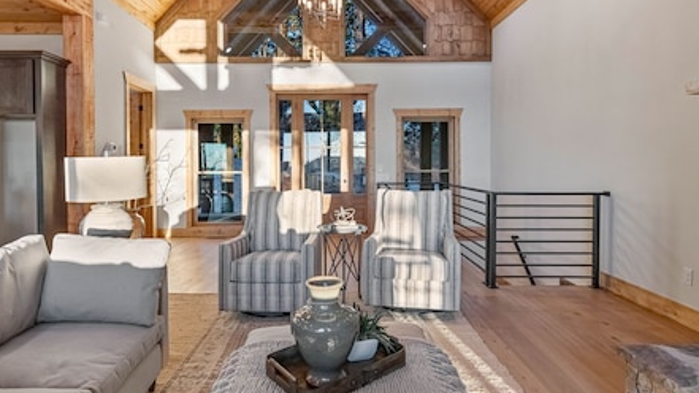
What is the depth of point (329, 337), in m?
1.706
